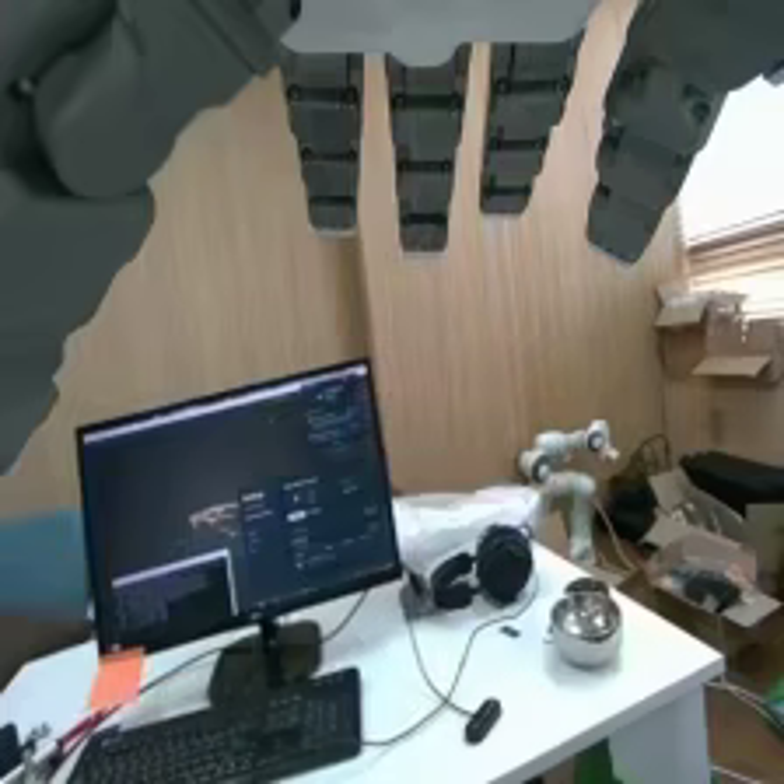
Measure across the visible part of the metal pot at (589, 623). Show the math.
Physical size ≈ 10.6 cm
Endpoints: (551, 623), (621, 623)
Size in the image = 621 − 551 = 70 px
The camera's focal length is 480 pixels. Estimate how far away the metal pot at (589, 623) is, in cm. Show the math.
Depth = focal length × physical size ÷ size in the image = 480 × 10.6 ÷ 70 = 72.7 cm
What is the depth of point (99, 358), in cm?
227.4
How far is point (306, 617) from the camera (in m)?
1.030
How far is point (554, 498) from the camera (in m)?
2.695
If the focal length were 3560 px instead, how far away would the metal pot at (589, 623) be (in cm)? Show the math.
Depth = focal length × physical size ÷ size in the image = 3560 × 10.6 ÷ 70 = 539.1 cm
